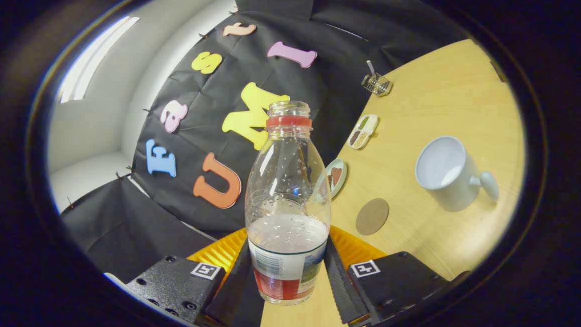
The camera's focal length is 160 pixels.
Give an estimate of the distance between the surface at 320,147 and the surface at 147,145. approximately 130.1 cm
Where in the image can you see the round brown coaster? 372,216
